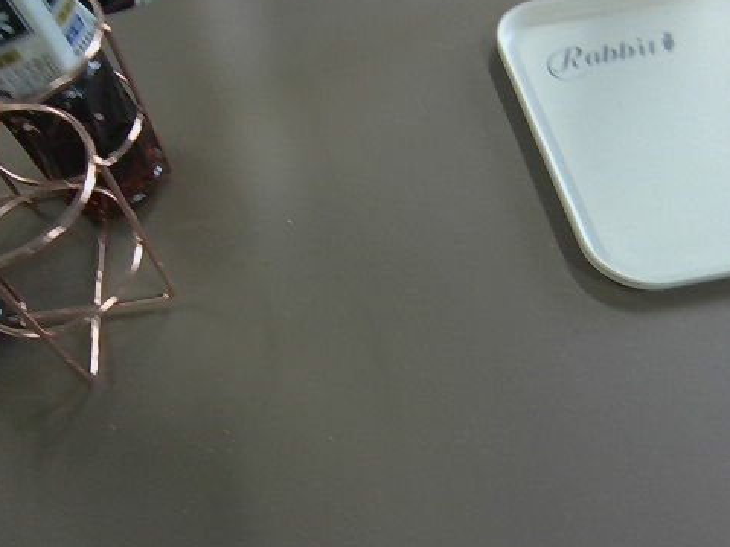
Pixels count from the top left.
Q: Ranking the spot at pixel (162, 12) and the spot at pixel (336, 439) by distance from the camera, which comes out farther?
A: The spot at pixel (162, 12).
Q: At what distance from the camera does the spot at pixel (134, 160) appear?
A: ~39.2 centimeters.
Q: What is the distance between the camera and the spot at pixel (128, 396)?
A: ~36.1 centimeters.
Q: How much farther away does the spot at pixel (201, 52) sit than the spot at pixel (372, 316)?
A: ~11.0 centimeters.
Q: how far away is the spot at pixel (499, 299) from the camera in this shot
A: ~38.2 centimeters.
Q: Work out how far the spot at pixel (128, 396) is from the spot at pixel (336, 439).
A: ~11.0 centimeters.
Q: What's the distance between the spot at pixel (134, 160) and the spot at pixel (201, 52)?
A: ~13.5 centimeters.
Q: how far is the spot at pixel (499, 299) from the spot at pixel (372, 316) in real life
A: ~6.8 centimeters.
